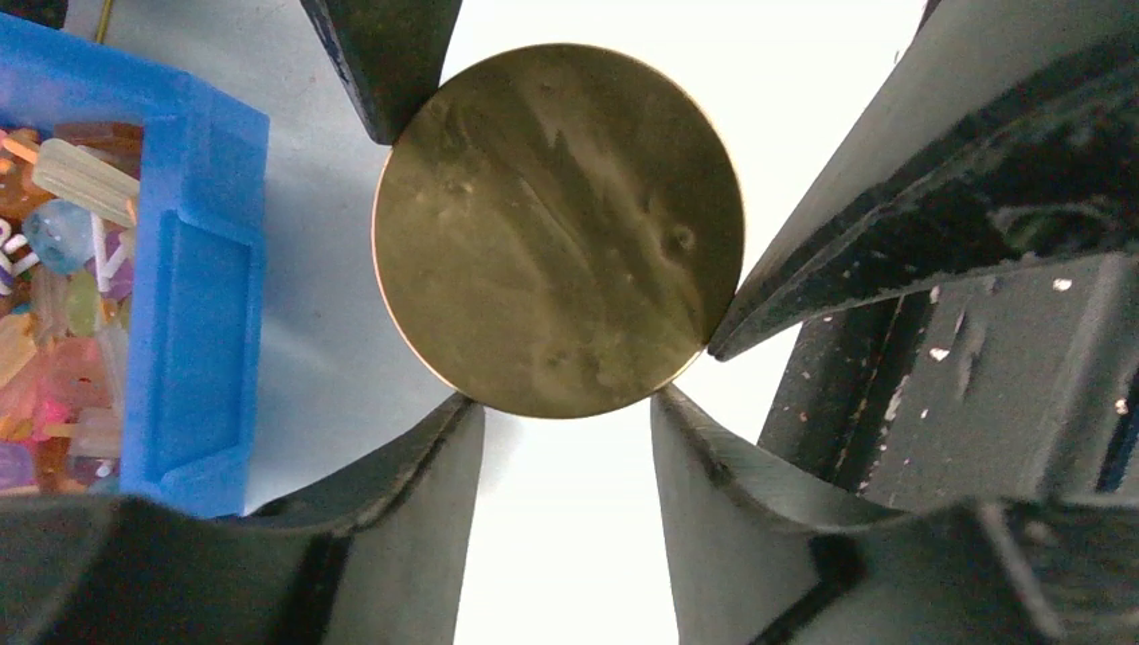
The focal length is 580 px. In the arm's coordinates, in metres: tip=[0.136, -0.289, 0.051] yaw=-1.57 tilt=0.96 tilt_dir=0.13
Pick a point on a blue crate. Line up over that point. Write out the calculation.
Blue crate: pixel (69, 79)
Where the gripper would land: (564, 392)
Error right in the image ~ -0.117 m
Error up in the image ~ 0.076 m
Image right, in the arm's axes = (cos(yaw), sin(yaw)) = (cos(-1.57), sin(-1.57)) = (0.001, -1.000)
Image up, in the arm's axes = (-sin(yaw), cos(yaw)) = (1.000, 0.001)
Move = error right * image right + error up * image up = -0.117 * (0.001, -1.000) + 0.076 * (1.000, 0.001) = (0.076, 0.117) m
New position = tip + move = (0.136, -0.289) + (0.076, 0.117) = (0.212, -0.172) m
Distance to move = sqrt(0.076**2 + 0.117**2) = 0.140 m
Already lined up (within 0.02 m)? 0.140 >= 0.02, so no
